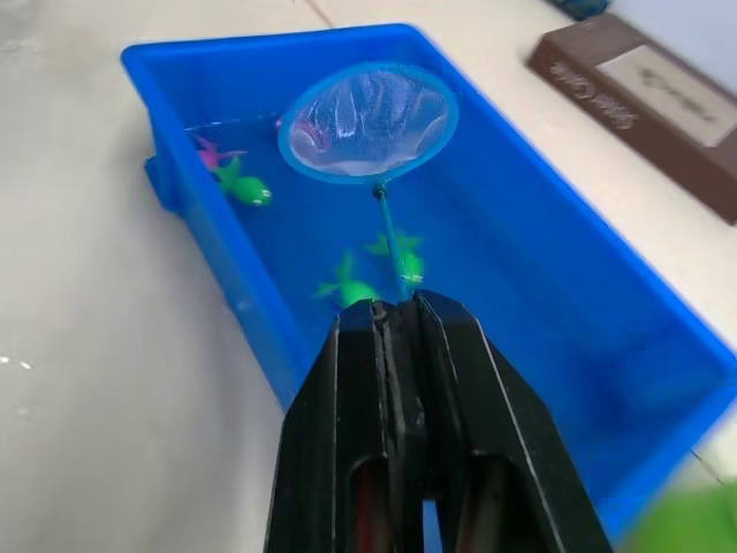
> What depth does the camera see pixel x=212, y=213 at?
Depth: 19.6 centimetres.
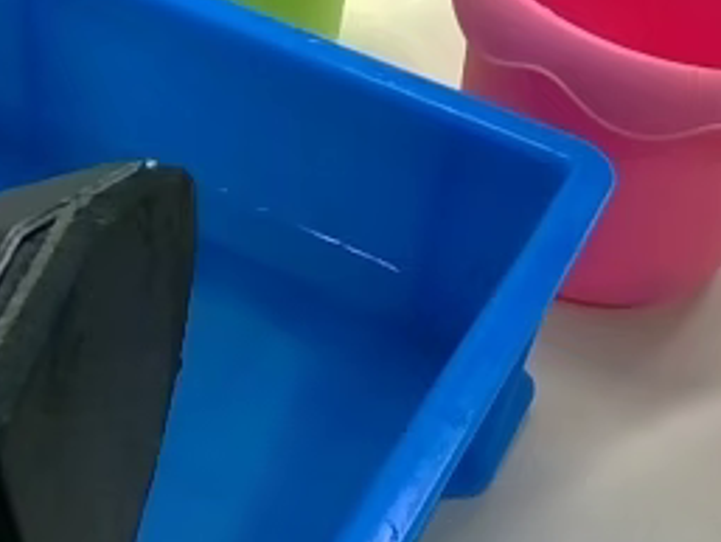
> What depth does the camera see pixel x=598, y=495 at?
Depth: 28.6 centimetres.
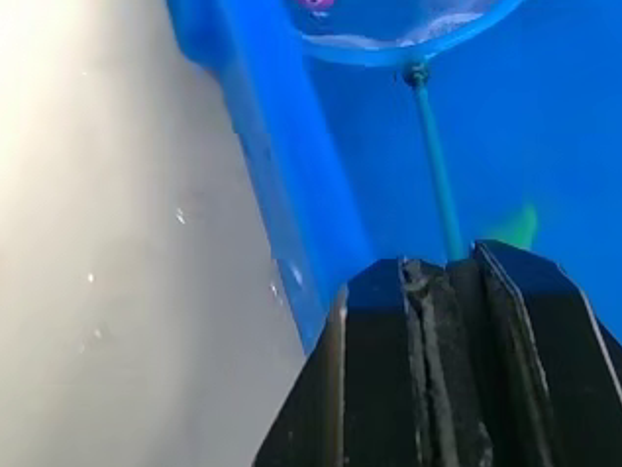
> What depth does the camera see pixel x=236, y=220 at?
Depth: 20.5 centimetres.
